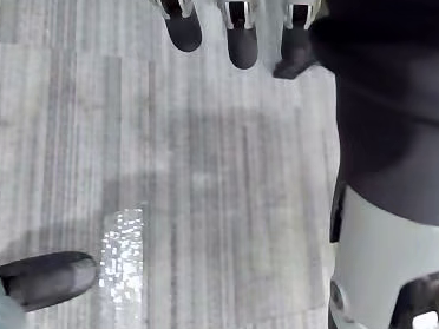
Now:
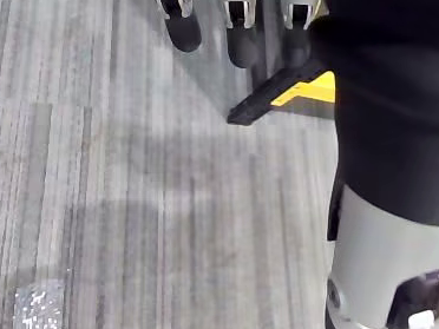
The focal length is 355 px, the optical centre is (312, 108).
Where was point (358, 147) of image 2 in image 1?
on the gripper
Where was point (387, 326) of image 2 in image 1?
on the gripper
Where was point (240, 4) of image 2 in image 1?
on the gripper
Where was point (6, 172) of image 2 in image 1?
[88, 117]
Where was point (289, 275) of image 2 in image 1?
hidden
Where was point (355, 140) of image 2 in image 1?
on the gripper
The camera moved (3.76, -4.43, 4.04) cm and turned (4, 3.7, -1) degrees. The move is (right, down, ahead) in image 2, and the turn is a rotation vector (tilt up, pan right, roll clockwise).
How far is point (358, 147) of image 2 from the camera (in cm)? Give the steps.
In image 1: it moves with the camera, so can't triangulate
Depth by eye ~ 7.4 cm
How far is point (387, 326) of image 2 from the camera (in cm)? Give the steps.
In image 1: it moves with the camera, so can't triangulate
Depth by eye ~ 9.2 cm
